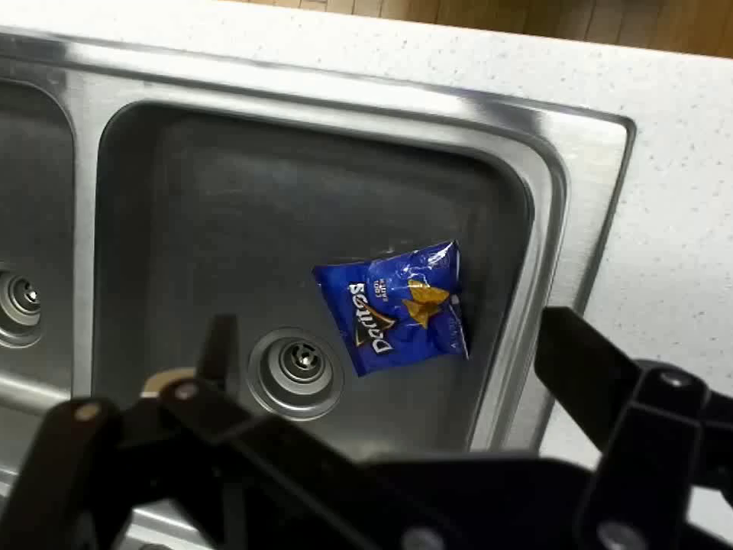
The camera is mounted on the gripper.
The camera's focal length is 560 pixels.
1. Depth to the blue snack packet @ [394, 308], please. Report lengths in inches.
21.3 inches
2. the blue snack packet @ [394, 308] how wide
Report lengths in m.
0.124 metres
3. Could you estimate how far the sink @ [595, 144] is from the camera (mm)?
380 millimetres
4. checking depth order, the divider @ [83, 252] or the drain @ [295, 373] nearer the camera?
the divider
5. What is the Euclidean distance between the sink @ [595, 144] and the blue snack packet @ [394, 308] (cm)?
22.9 centimetres
